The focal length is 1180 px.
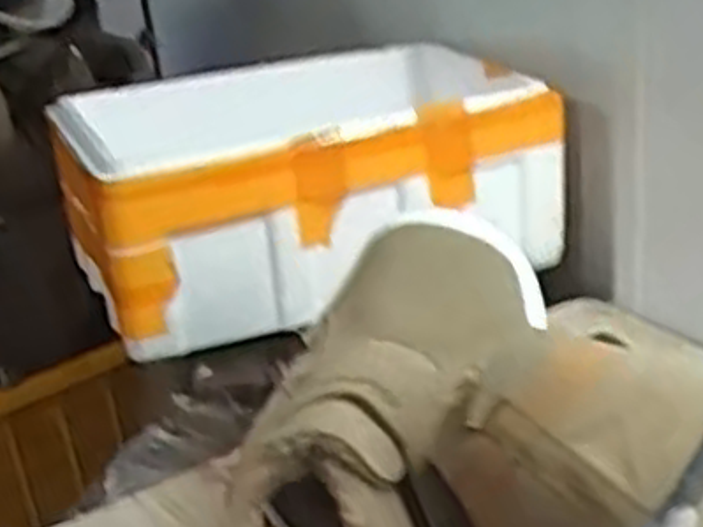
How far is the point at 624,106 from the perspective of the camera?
1030 mm

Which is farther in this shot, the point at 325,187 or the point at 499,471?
the point at 325,187

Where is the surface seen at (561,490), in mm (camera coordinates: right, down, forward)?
(102, 111, 567)

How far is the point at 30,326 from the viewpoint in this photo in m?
1.491

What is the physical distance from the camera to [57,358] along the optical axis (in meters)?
1.497

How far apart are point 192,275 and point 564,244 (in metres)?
0.347

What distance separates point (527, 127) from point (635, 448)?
51.5 centimetres

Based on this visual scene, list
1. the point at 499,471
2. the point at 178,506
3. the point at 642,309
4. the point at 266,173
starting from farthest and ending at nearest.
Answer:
the point at 642,309
the point at 266,173
the point at 178,506
the point at 499,471

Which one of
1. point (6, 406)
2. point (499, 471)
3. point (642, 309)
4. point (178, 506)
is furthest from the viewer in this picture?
point (6, 406)

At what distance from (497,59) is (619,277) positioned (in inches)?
10.71

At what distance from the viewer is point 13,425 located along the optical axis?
4.763ft

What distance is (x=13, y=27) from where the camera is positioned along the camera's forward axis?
130.2 cm

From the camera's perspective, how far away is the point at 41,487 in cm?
149.6

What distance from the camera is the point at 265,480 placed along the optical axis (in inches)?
24.06

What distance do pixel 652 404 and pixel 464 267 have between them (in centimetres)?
19.5

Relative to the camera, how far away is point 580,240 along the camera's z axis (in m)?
1.090

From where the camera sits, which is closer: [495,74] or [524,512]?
[524,512]

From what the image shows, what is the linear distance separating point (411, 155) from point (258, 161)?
13.8 centimetres

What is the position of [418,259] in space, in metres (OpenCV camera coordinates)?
(0.042, -0.002, 0.745)

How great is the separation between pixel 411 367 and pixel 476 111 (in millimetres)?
401

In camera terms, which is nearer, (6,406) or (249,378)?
(249,378)

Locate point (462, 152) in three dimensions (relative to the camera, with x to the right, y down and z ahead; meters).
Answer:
(0.096, -0.096, 1.024)

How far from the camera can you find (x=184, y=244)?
0.964m
